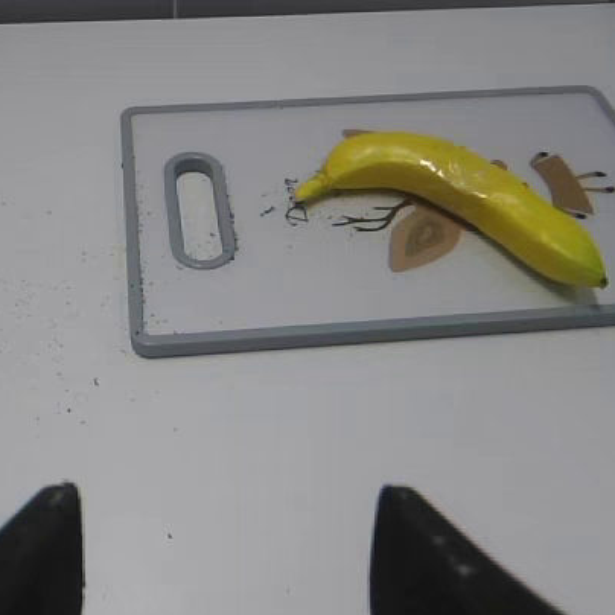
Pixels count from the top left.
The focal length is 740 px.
remaining TCP advance to the banana:
14.8 inches
sideways move to the cutting board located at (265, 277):
1.1 inches right
sideways offset of the banana from fingertips:
5.2 inches right
axial distance tip to the cutting board:
13.3 inches
